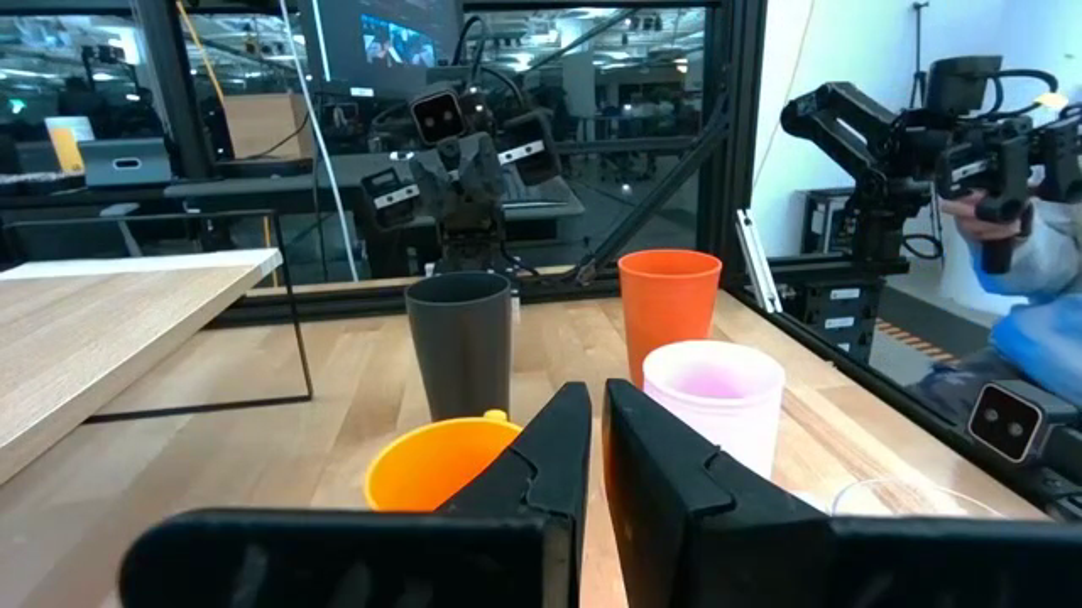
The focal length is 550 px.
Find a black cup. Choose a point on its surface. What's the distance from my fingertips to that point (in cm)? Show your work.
Where the fingertips would meet: pixel (596, 405), depth ≈ 11.0 cm
Black cup: pixel (475, 314), depth ≈ 37.5 cm
Forward = object depth − fingertip depth = 37.5 − 11.0 = 26.5 cm
Right of the fingertips ≈ -5.8 cm
Down from the fingertips ≈ -1.6 cm
Total distance = √(forward² + right² + down²) = √(26.5² + (-5.8)² + (-1.6)²) = 27.2 cm
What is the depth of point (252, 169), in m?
1.17
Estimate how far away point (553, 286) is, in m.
0.77
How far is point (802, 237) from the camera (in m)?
3.44
